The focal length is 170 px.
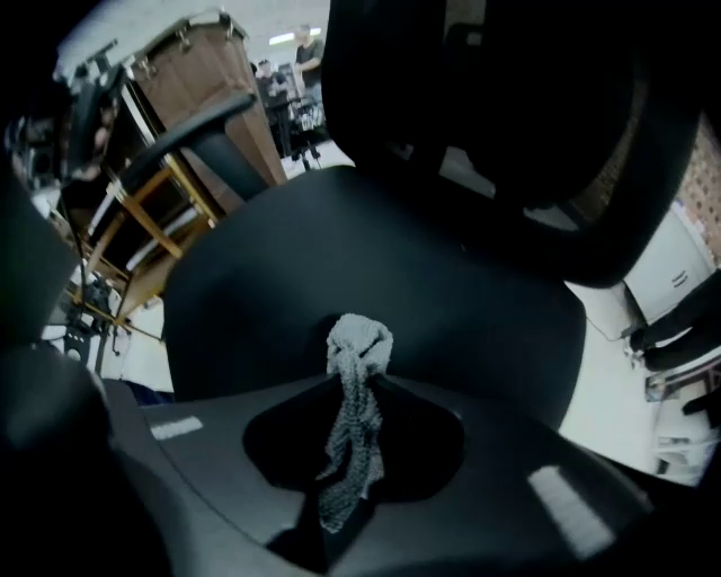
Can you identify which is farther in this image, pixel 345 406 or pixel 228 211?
pixel 228 211

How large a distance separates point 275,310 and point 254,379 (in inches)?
2.87

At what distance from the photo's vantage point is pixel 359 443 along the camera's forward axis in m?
0.086

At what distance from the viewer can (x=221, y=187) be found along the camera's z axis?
1.514 feet

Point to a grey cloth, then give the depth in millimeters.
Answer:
(350, 428), 90 millimeters

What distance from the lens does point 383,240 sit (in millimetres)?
199

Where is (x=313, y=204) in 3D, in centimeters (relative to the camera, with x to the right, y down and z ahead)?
(-7.2, -12.8, 23.6)

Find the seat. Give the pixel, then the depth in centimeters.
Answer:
(372, 258), 18.9 centimeters

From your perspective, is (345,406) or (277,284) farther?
(277,284)

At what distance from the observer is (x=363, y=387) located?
9.9cm

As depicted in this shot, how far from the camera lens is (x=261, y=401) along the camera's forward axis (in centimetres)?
6.4

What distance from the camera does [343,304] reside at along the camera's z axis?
0.550 ft

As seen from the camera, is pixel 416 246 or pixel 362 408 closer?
pixel 362 408

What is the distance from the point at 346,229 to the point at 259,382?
0.198 metres

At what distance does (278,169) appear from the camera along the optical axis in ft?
1.987

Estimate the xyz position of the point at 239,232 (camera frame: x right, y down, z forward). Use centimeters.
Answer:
(-18.7, -8.7, 22.2)

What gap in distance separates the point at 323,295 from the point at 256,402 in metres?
0.119

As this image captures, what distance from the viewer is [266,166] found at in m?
0.487
